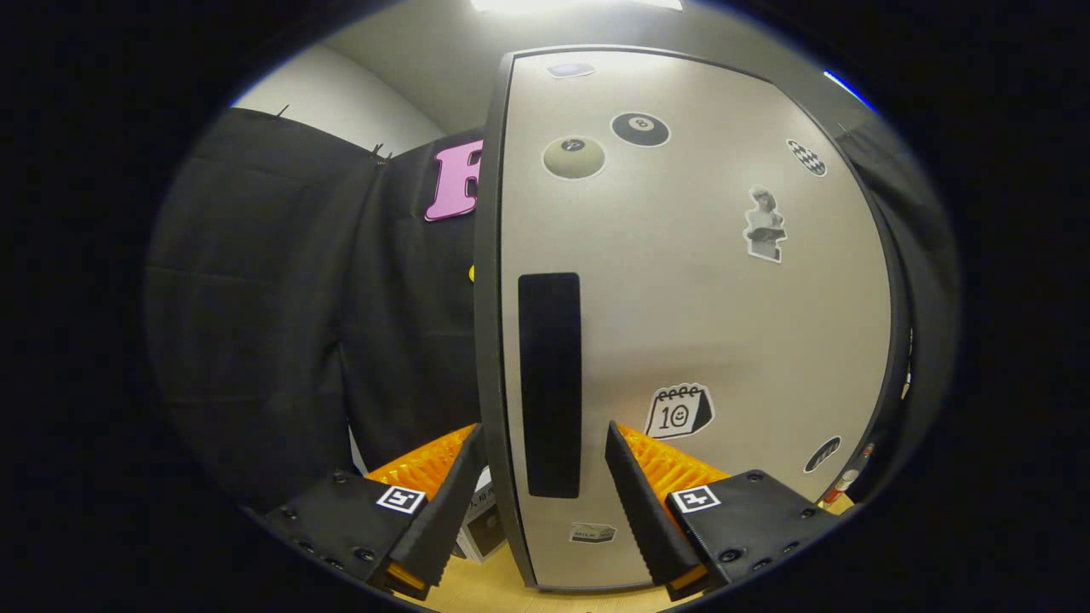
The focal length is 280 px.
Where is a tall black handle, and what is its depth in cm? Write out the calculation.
Location: (549, 383)
Opposite edges: (520, 387), (581, 385)
Apparent span = sqrt((581 - 520)**2 + (387 - 385)**2) = 61 px
Physical span ~ 3.7 cm
Distance from the camera = focal length * physical span / apparent span = 280 * 3.7 / 61 = 17.0 cm
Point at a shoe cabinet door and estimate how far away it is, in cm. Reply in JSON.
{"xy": [732, 323], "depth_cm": 15.0}
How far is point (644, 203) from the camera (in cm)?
15.8
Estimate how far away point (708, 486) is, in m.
0.067
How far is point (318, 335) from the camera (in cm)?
64.1
